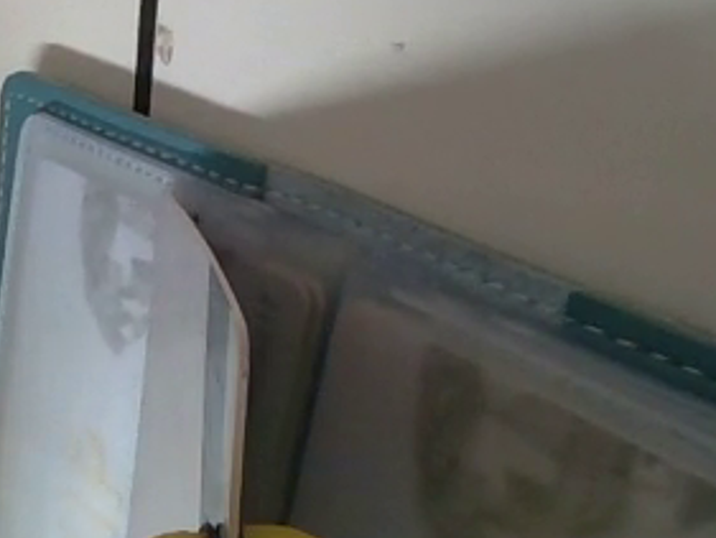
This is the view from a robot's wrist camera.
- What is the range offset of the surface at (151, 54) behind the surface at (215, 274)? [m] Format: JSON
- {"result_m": 0.025}
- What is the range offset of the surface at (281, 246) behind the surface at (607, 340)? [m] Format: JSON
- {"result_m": 0.020}
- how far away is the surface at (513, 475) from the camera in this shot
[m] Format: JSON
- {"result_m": 0.110}
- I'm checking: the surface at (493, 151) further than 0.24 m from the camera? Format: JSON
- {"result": false}
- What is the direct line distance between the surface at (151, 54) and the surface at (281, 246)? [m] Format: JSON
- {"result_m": 0.040}
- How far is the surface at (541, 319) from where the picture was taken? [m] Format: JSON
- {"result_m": 0.106}
